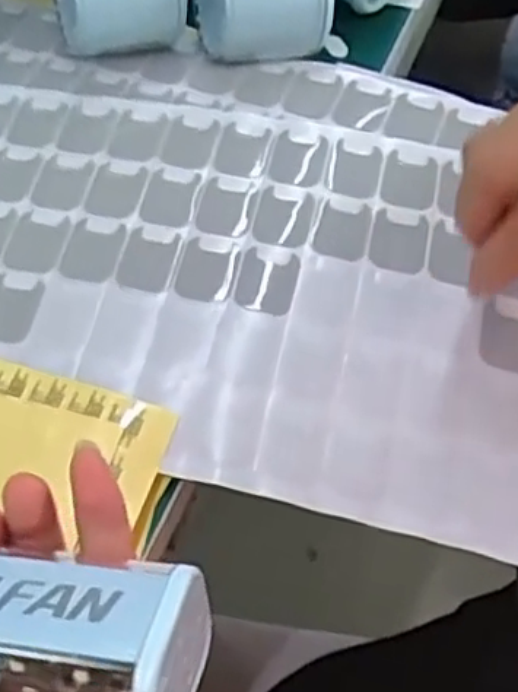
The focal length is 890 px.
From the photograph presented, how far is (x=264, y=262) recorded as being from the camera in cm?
39.0

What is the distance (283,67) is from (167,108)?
2.73 inches

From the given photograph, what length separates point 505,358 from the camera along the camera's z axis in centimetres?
37.8

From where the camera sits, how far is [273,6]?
0.448m

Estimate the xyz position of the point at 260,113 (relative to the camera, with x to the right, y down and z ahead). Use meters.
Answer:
(0.000, -0.116, 0.446)

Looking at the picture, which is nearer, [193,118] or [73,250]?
[73,250]

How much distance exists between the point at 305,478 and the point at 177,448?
5.1 centimetres

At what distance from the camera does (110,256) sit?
15.45 inches

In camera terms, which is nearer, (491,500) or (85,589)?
(85,589)

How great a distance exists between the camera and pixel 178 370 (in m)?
0.360

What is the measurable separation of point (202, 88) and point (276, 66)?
0.042 meters

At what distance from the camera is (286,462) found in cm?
33.8

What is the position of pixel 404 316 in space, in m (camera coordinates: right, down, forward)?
(0.061, -0.012, 0.379)

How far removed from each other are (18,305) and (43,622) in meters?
0.207

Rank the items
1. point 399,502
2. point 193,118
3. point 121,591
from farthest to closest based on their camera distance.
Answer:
point 193,118 > point 399,502 > point 121,591

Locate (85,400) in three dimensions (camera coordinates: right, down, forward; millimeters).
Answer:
(-69, 22, 347)

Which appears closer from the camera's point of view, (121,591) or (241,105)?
(121,591)

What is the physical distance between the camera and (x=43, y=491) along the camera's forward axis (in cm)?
22.7

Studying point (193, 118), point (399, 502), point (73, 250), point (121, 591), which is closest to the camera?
point (121, 591)

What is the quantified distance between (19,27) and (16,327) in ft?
0.691

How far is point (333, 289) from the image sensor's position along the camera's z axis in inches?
15.11

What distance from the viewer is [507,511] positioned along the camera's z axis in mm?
343

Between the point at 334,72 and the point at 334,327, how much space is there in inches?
6.30
